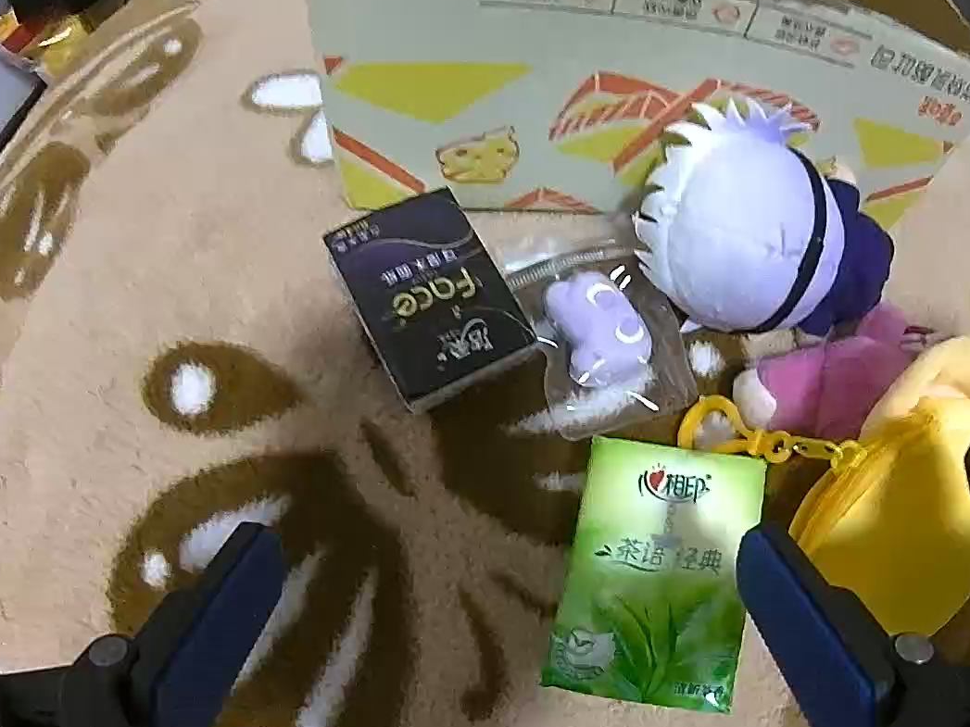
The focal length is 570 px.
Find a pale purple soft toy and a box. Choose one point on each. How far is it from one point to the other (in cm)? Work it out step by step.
Pale purple soft toy: at (603, 329), depth ≈ 18.8 cm
Box: at (444, 320), depth ≈ 17.2 cm
Offset across the image ≈ 5.1 cm
Depth offset = 18.8 - 17.2 = 1.6 cm
Straight-line distance = √(offset across the image² + depth offset²) = √(5.1² + 1.6²) = 5.3 cm
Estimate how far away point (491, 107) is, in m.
0.16
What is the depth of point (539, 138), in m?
0.18
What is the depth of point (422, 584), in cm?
16.5
